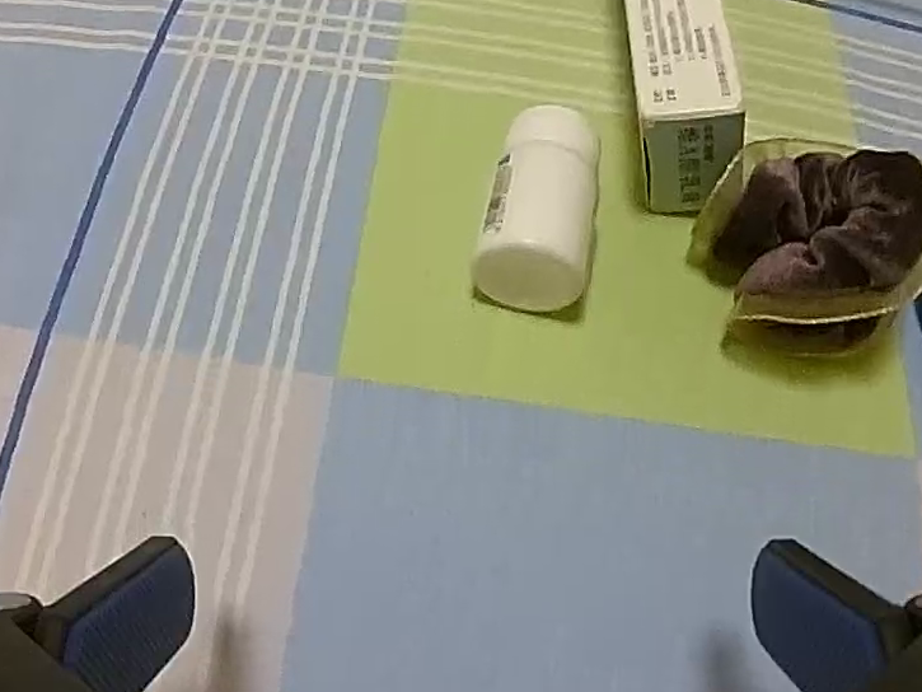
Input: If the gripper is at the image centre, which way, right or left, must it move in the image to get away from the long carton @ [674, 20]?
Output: Left
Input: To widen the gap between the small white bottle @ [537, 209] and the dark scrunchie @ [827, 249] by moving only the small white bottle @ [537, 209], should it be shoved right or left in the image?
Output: Left
